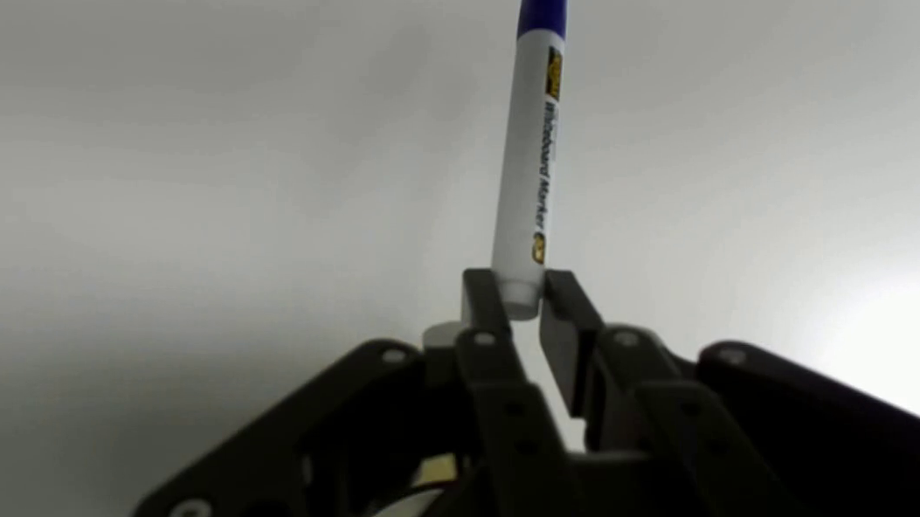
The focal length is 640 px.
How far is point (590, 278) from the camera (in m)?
0.32
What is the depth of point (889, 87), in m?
0.36
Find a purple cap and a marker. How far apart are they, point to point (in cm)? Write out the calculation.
Purple cap: pixel (543, 1), depth ≈ 19.3 cm
Marker: pixel (529, 158), depth ≈ 17.4 cm
Offset across the image ≈ 5.0 cm
Depth offset = 19.3 - 17.4 = 1.9 cm
Total distance = √(offset across the image² + depth offset²) = √(5.0² + 1.9²) = 5.3 cm
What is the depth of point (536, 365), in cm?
31.3
